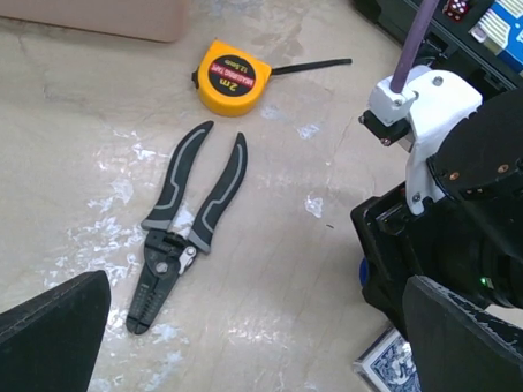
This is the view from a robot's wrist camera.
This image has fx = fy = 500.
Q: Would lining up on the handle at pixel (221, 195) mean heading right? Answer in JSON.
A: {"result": false}
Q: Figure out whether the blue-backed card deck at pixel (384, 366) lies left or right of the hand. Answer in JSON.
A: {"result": "right"}
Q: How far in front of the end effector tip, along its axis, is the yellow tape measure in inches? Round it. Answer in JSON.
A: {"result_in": 11}
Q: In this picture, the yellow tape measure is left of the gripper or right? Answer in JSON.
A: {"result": "left"}
